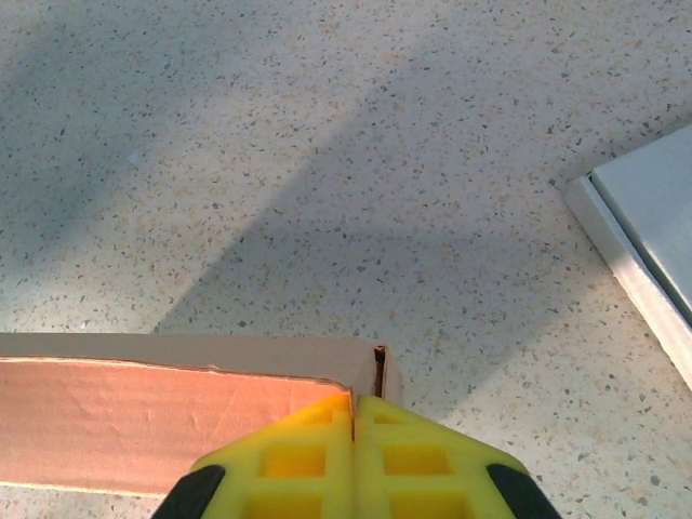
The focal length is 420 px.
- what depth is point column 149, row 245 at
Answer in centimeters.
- 25.3cm
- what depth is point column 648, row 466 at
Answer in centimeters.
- 18.0cm
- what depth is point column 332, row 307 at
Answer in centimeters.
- 22.4cm
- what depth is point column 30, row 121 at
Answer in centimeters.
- 29.8cm
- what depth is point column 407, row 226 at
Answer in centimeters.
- 22.9cm
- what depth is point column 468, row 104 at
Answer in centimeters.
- 24.3cm
